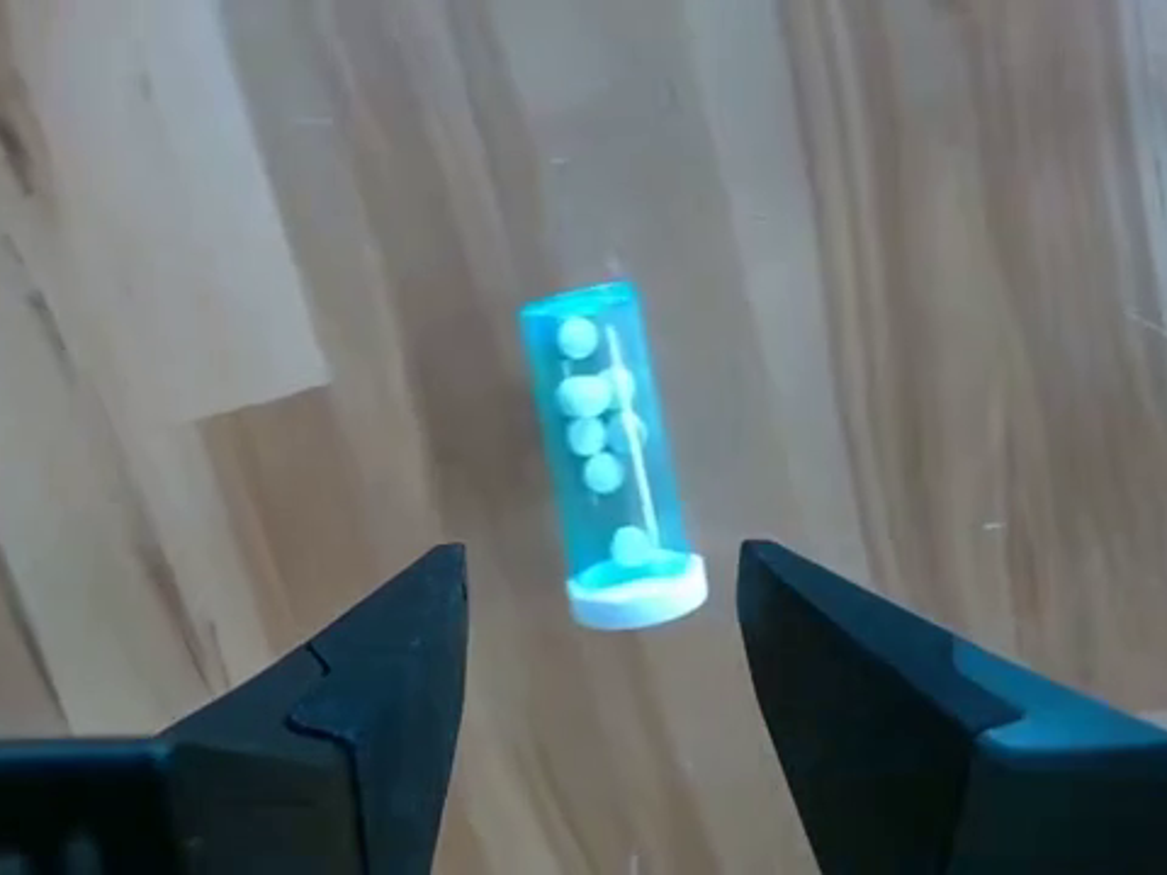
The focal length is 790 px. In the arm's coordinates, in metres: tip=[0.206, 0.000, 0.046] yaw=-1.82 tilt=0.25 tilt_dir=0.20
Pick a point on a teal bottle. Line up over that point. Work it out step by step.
Teal bottle: pixel (604, 458)
Going straight down, the gripper lands at: (623, 489)
Gap right in the picture ≈ -0.005 m
Gap up in the picture ≈ 0.007 m
Picture right, in the arm's axes = (cos(yaw), sin(yaw)) = (cos(-1.82), sin(-1.82)) = (-0.247, -0.969)
Picture up, in the arm's axes = (-sin(yaw), cos(yaw)) = (0.969, -0.247)
Move = gap right × picture right + gap up × picture up = -0.005 × (-0.247, -0.969) + 0.007 × (0.969, -0.247) = (0.008, 0.003) m
New position = tip + move = (0.206, 0.000) + (0.008, 0.003) = (0.214, 0.003) m
Length of the move = √(0.008² + 0.003²) = 0.009 m
Lined up before the move (within 0.02 m)? 0.009 < 0.02, so yes
